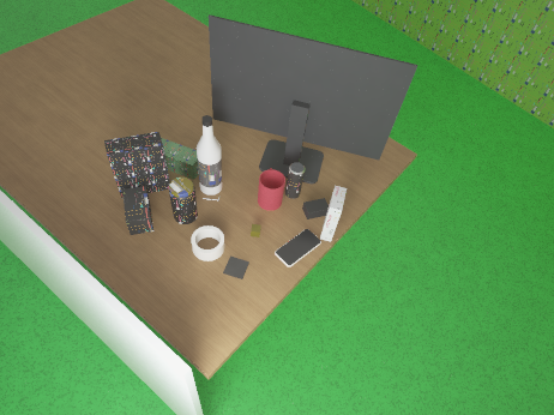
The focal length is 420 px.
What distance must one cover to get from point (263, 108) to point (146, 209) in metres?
0.498

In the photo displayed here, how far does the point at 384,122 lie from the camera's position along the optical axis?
4.439 ft

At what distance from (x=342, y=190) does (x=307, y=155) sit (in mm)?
346

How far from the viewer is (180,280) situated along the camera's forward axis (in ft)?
4.134

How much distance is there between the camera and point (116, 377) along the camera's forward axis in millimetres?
1766

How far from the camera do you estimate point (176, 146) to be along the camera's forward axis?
1.486 m

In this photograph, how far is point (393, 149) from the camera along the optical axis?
1.688 m

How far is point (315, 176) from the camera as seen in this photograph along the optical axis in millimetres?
1546

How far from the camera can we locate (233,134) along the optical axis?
1652 mm

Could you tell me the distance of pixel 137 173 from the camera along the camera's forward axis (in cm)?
135.7

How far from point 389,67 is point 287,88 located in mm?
316

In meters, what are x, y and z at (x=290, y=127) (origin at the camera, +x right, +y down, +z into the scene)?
(0.046, -0.265, 1.429)

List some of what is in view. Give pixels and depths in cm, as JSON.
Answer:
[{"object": "box", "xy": [138, 162], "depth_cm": 132.4}, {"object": "mug", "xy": [271, 196], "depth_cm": 138.4}]

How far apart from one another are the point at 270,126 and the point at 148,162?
1.398ft

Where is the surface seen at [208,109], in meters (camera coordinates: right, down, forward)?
(-0.273, -0.388, 1.724)
